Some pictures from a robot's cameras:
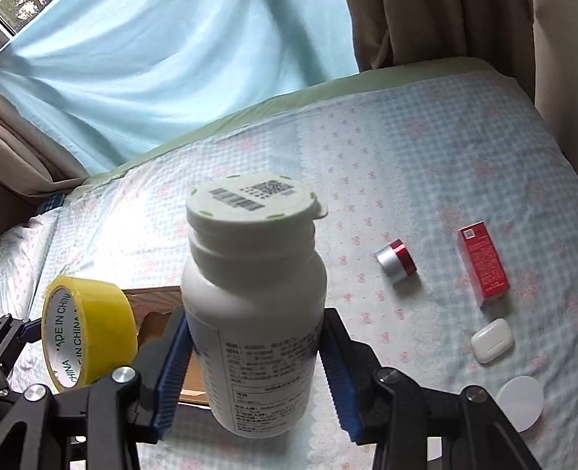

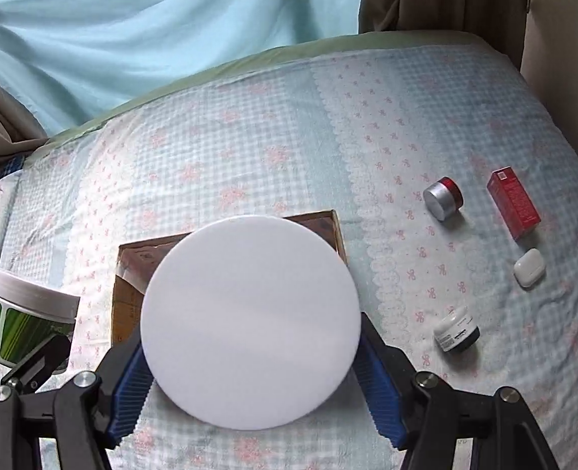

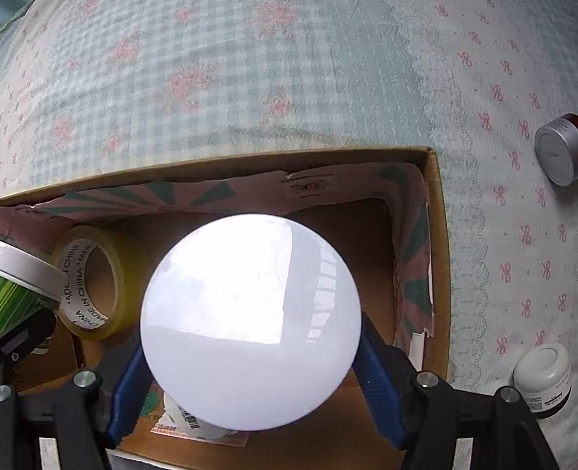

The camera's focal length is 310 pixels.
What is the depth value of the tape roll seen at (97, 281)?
0.245 m

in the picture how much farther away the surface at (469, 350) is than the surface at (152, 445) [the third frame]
0.054 m

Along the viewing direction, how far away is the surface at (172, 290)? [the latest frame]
0.089 m

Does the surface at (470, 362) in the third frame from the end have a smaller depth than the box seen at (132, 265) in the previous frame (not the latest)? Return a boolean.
true

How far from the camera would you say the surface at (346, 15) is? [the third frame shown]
0.211 m

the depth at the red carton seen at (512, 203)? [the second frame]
0.348 m

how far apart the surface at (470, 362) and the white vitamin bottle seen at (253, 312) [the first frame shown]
0.353 m

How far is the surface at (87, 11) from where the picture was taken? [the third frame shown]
0.264 m

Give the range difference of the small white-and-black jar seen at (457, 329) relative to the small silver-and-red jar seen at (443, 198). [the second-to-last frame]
-0.062 m

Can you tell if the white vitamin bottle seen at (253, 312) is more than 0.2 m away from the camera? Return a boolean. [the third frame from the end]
false

